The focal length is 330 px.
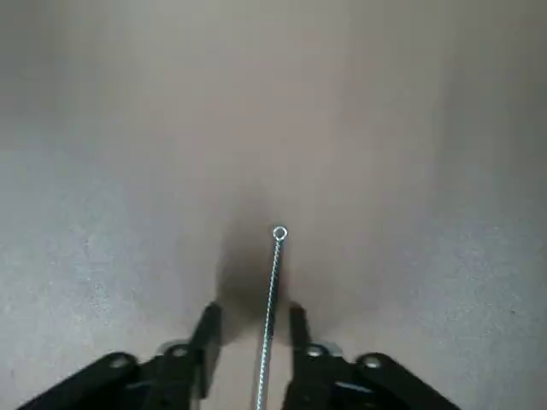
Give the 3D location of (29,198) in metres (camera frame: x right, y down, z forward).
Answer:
(-0.114, -0.004, 0.152)

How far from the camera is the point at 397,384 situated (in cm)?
9.1

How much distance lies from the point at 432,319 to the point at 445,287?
0.02 m

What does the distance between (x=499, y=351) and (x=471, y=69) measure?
13.3 centimetres

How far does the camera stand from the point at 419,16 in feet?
0.47

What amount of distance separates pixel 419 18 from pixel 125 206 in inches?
6.17

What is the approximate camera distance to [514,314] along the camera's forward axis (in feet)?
0.51

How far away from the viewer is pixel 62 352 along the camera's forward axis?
15.8 cm

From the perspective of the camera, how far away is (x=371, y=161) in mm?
150

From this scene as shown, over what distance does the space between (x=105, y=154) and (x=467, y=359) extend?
196 millimetres

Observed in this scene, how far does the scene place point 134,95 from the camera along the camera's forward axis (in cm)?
14.8

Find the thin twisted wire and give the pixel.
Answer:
(269, 325)

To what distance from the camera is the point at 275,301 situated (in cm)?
15.5

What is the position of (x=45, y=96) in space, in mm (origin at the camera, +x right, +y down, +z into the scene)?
(-104, -50, 149)

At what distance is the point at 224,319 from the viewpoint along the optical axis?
0.513 ft
